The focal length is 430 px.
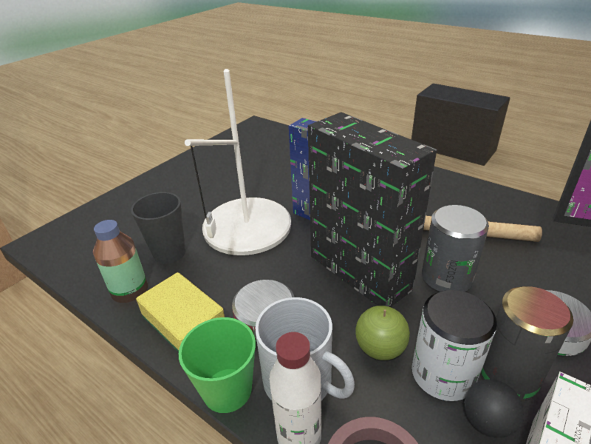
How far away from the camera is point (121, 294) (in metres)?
0.63

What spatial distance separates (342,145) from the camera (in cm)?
52.9

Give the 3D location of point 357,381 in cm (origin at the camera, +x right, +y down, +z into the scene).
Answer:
(7.5, 19.1, 52.0)

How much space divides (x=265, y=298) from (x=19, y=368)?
3.820 ft

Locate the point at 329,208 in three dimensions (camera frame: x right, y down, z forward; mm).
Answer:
(48, -19, 605)

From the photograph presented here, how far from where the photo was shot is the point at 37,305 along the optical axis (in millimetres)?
1556

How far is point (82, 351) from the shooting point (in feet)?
4.54

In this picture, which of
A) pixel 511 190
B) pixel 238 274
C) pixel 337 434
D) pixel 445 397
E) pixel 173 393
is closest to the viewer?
pixel 337 434

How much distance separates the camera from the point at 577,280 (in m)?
0.64

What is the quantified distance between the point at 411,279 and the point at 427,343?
0.527 ft

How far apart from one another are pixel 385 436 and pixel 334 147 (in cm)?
33.3

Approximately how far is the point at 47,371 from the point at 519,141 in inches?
96.11

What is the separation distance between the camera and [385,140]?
0.52 m

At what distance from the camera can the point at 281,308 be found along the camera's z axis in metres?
0.51

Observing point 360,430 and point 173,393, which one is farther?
point 173,393

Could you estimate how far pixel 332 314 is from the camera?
604 mm

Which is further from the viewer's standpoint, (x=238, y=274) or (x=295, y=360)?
(x=238, y=274)
